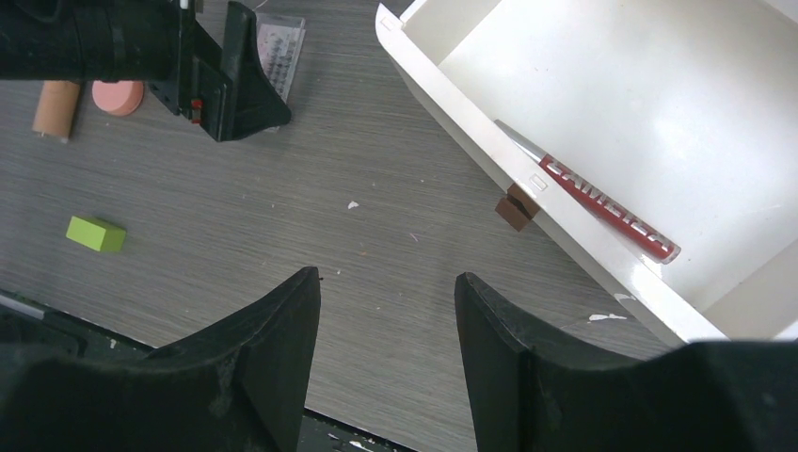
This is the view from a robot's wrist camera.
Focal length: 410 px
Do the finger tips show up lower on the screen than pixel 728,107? Yes
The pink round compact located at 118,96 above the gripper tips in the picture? Yes
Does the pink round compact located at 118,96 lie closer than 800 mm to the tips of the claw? Yes
